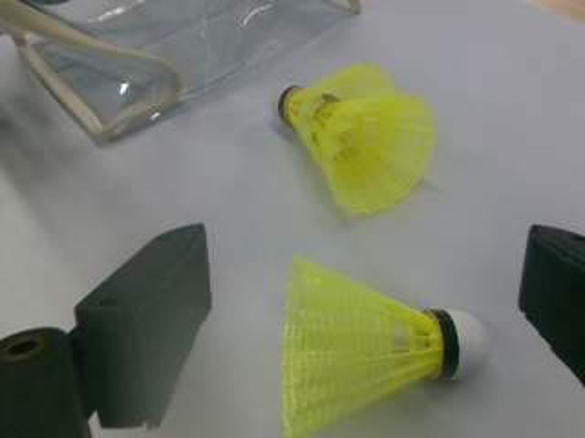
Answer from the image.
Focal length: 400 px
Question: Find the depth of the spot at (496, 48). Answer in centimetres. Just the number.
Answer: 28.7

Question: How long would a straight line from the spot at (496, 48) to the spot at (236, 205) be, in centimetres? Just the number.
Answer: 22.9

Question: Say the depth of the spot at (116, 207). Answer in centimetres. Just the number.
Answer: 25.2

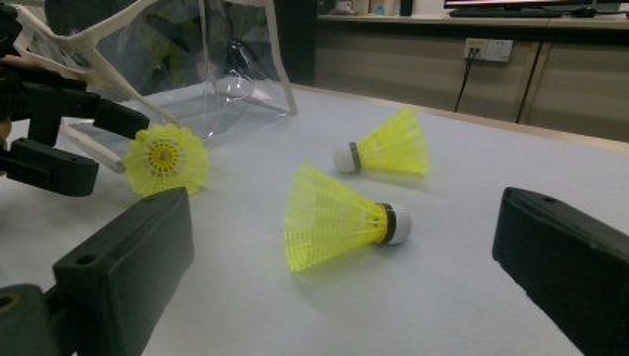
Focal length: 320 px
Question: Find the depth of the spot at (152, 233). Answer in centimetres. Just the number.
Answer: 6.7

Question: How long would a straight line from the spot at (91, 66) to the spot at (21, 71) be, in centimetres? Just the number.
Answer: 4.6

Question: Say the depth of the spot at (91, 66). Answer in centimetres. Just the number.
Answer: 27.1

